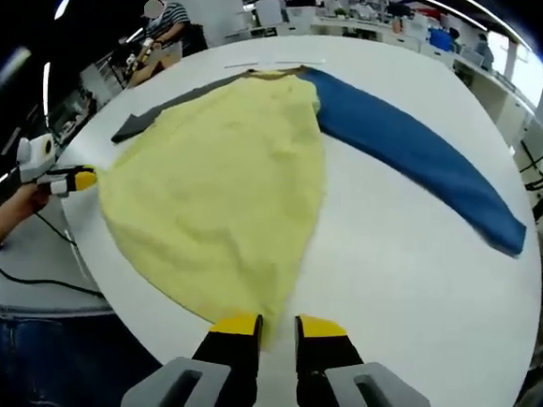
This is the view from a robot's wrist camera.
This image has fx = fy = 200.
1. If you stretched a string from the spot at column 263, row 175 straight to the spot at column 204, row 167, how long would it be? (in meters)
About 0.074 m, straight-line.
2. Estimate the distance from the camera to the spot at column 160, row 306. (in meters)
I'd estimate 0.129 m.
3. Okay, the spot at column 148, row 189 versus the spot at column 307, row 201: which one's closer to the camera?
The spot at column 307, row 201 sits closer.
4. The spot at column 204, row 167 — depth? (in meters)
Maybe 0.211 m.
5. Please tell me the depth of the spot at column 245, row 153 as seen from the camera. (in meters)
That's 0.208 m.
